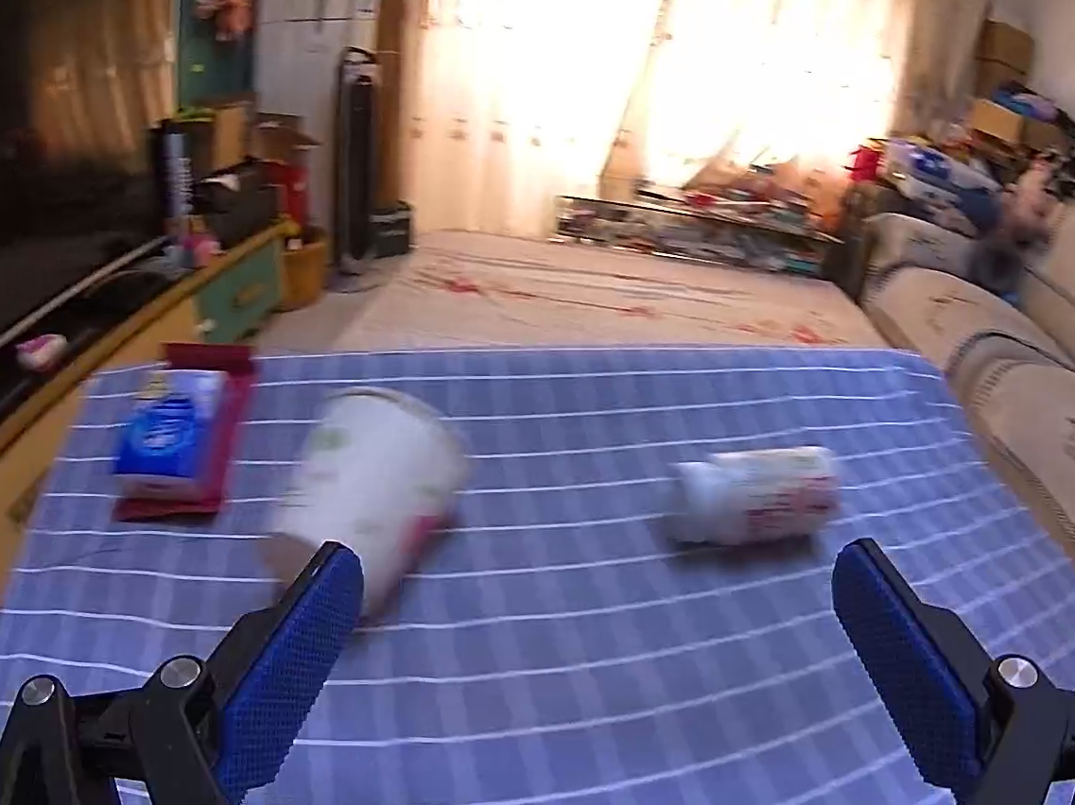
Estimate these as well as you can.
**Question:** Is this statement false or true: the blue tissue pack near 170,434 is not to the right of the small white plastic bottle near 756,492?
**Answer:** True.

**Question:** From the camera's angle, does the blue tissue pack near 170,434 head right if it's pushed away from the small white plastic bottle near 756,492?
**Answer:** No.

